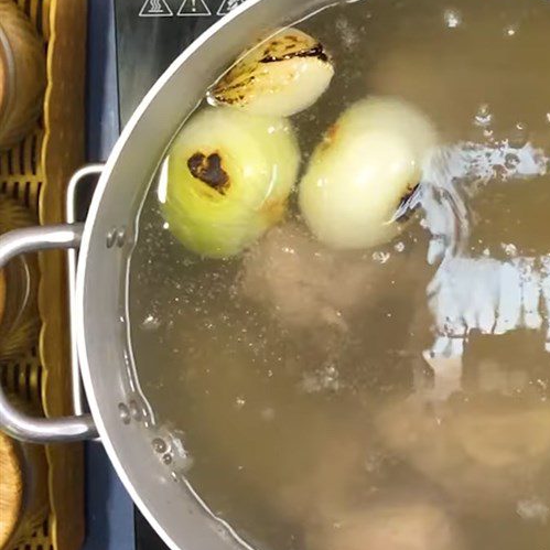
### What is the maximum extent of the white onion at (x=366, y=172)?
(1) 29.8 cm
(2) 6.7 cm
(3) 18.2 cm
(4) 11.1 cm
(2) 6.7 cm

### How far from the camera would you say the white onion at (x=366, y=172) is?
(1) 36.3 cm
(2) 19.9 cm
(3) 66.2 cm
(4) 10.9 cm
(3) 66.2 cm

